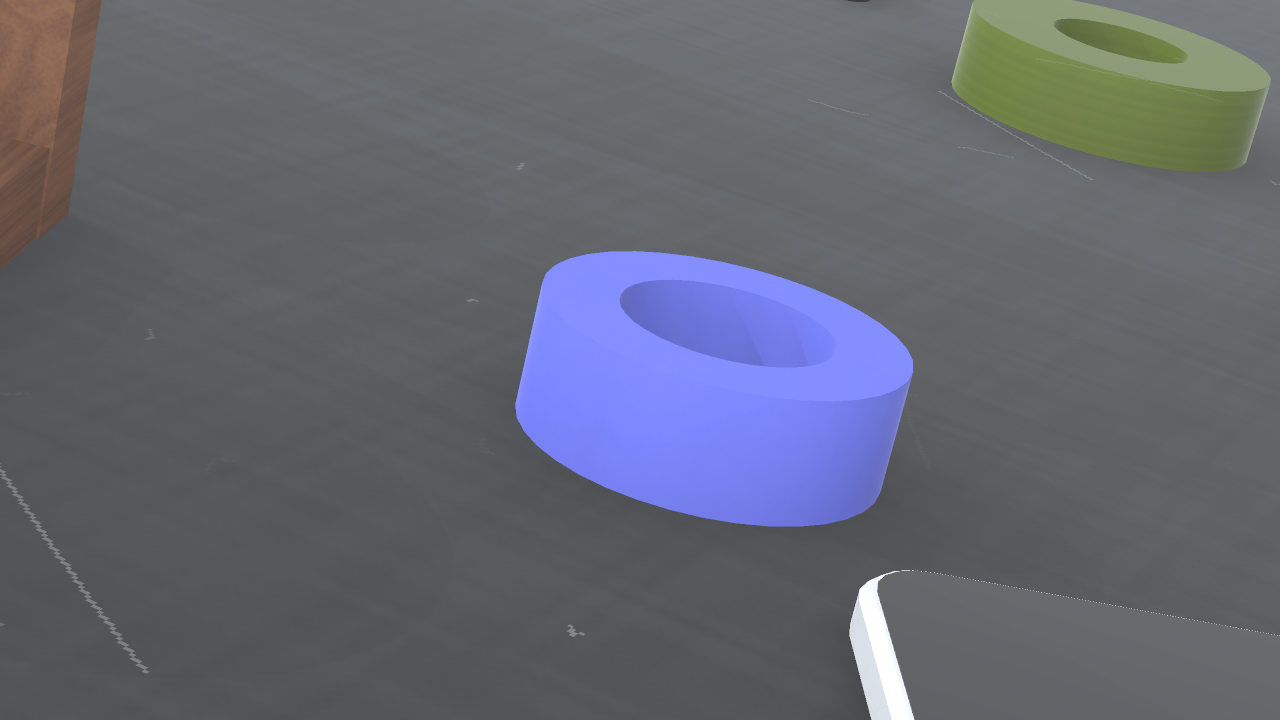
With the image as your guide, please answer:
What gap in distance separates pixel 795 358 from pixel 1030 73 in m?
0.23

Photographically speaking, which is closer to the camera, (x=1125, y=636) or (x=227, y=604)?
(x=227, y=604)

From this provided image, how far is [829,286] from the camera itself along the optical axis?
19.40 inches

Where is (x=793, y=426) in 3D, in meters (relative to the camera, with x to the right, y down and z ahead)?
(0.021, 0.009, 0.382)

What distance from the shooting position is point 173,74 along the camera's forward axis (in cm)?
52.5

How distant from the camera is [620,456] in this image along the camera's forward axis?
385 mm

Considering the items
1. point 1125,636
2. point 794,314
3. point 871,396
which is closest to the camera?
point 1125,636

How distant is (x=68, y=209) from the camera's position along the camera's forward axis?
1.450ft

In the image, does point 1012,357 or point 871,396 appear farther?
point 1012,357

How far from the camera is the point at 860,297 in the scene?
1.611 feet

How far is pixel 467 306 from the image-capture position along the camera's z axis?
44.3 cm

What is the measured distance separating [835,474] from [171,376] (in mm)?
93

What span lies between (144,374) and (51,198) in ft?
0.18

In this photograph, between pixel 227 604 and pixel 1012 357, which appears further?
pixel 1012 357

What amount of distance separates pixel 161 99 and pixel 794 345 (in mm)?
150

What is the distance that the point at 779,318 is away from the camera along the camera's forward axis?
41.8 cm

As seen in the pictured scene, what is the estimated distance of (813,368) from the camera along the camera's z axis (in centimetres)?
39.4

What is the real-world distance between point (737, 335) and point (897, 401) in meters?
0.04

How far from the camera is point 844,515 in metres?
0.40

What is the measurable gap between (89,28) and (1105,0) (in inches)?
16.69

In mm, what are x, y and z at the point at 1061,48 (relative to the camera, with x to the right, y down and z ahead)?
(94, -69, 626)

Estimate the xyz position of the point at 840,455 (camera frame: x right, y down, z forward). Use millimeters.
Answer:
(28, 13, 388)

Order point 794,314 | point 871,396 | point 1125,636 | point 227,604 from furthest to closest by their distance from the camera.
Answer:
point 794,314 > point 871,396 > point 1125,636 > point 227,604
